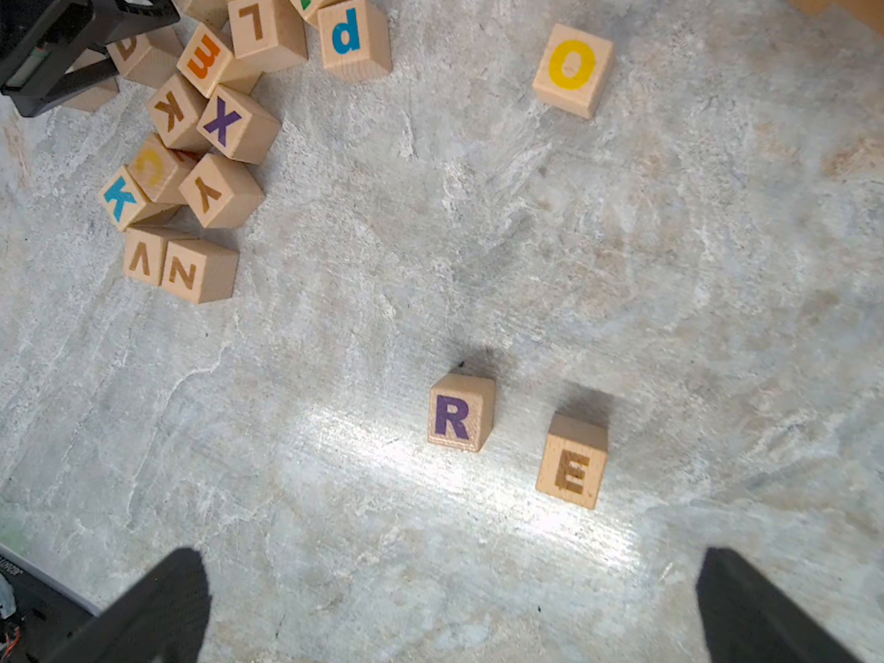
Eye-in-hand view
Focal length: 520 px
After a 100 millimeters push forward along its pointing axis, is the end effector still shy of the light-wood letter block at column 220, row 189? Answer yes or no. Yes.
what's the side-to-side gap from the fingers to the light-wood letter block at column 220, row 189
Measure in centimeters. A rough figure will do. 14 centimeters left.
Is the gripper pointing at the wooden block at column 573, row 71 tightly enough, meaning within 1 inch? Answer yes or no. No.
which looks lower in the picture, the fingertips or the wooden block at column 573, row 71 The fingertips.
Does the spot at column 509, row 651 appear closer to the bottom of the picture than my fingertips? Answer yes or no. Yes.
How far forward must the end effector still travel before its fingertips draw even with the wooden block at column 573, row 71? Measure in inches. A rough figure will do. Roughly 8 inches.
